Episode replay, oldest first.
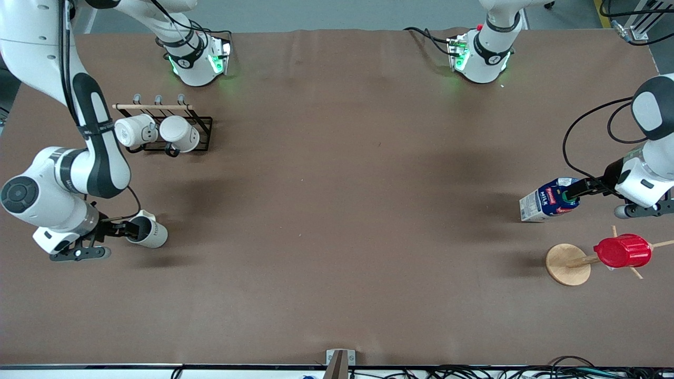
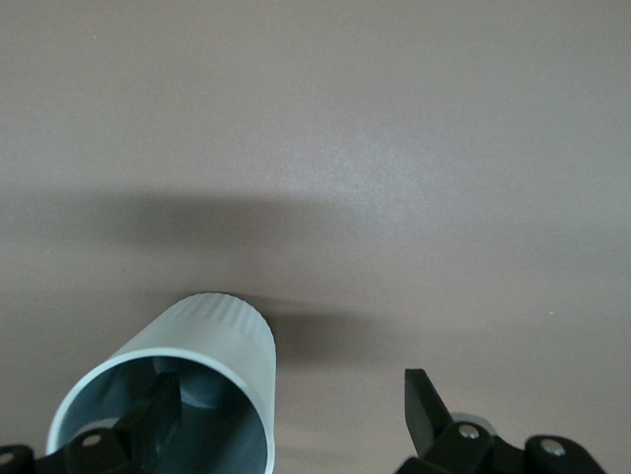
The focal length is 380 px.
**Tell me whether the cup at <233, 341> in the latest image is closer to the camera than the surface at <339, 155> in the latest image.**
yes

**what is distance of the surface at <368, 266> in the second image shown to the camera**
roughly 0.231m

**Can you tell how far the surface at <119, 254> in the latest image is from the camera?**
roughly 0.220m

